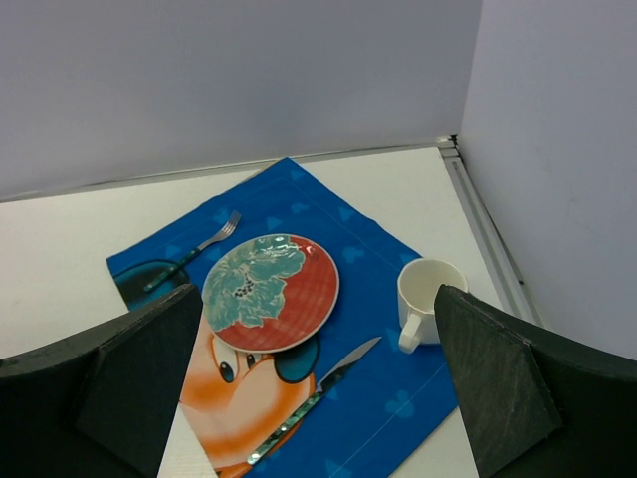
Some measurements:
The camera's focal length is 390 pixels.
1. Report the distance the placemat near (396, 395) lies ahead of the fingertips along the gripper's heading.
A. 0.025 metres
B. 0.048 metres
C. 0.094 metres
C. 0.094 metres
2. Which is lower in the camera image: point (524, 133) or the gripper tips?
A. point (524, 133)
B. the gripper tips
B. the gripper tips
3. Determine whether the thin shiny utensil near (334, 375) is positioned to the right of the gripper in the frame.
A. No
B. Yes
B. Yes
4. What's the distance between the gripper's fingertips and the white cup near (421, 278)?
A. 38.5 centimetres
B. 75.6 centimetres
A. 38.5 centimetres
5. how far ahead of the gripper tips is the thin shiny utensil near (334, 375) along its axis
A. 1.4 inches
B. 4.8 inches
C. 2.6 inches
B. 4.8 inches
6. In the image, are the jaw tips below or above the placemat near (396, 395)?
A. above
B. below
A. above
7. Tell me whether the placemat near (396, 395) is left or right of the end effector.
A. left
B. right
B. right
